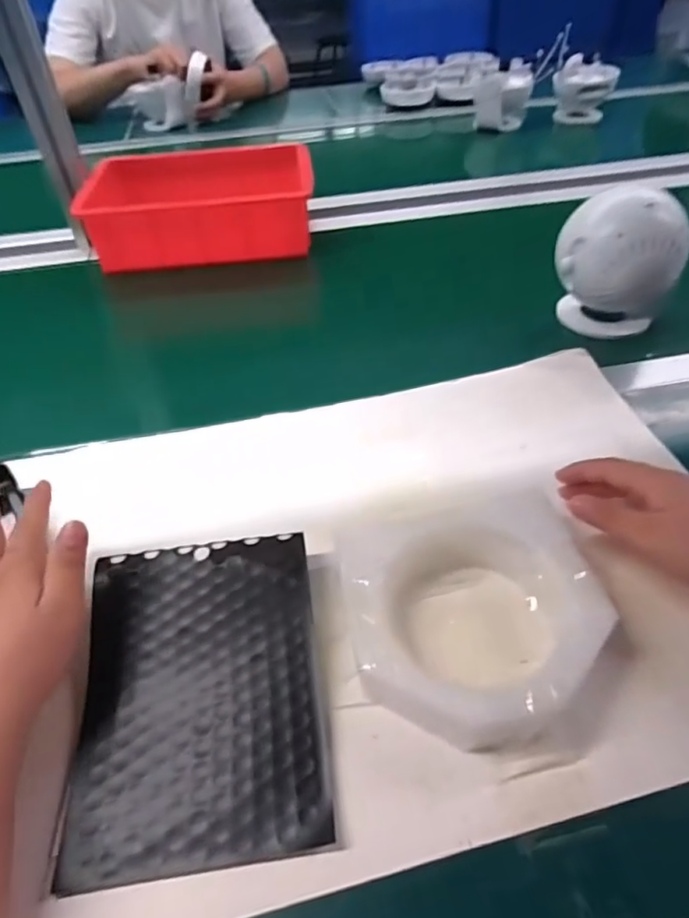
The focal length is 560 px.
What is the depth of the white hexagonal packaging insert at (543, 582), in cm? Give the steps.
Endpoints: (353, 655), (609, 597)
Actual size ~ 15.6 cm
Size in the image = sqrt((609 - 353)**2 + (655 - 597)**2) = 262 px
Distance from the camera = focal length * actual size / size in the image = 560 * 15.6 / 262 = 33.3 cm
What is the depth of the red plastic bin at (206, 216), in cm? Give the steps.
Endpoints: (70, 210), (314, 191)
Actual size ~ 33.4 cm
Size in the image = sqrt((314 - 70)**2 + (210 - 191)**2) = 245 px
Distance from the camera = focal length * actual size / size in the image = 560 * 33.4 / 245 = 76.3 cm
